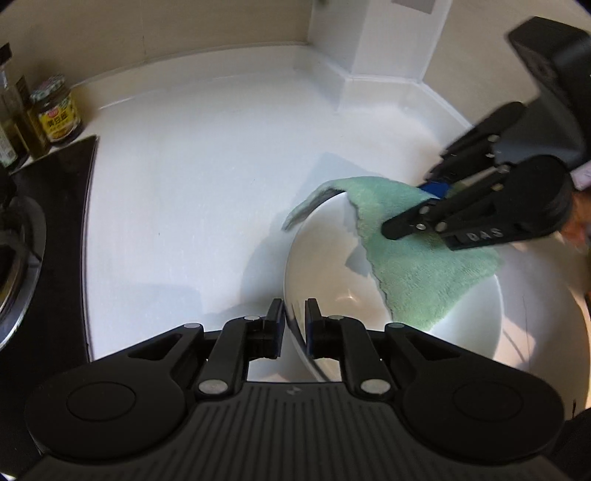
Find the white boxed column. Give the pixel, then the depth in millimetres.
x=369, y=37, 285 mm
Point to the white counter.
x=185, y=185
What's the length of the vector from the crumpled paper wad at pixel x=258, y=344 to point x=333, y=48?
I don't see a crumpled paper wad.
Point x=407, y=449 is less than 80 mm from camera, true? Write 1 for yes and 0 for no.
1
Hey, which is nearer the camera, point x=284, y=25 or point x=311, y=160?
Point x=311, y=160.
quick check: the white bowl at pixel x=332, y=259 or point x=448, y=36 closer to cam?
The white bowl at pixel x=332, y=259.
